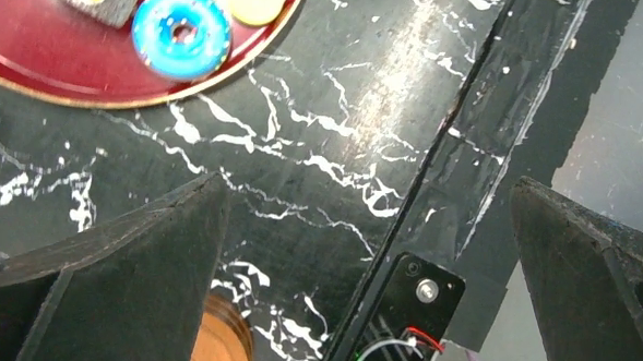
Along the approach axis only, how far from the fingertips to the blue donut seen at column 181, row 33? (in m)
Around 0.189 m to go.
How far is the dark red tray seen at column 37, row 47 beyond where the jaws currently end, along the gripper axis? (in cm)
Estimated 17.9 cm.
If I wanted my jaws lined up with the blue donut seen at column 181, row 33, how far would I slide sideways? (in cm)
Approximately 13.8 cm to the left.
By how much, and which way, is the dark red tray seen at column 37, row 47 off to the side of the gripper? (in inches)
Around 9.6 in to the left.
